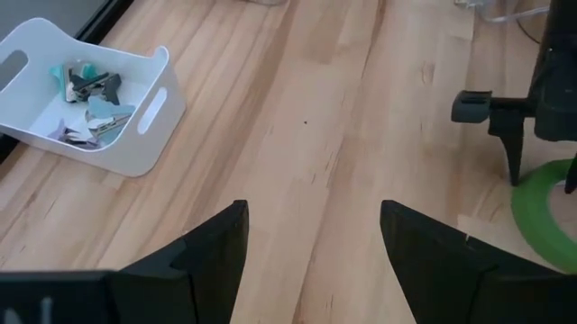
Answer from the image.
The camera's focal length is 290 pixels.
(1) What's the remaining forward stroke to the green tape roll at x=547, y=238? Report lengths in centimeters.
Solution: 14.1 cm
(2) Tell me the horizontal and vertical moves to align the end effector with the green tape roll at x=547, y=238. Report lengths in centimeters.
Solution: 23.6 cm right / 10.6 cm down
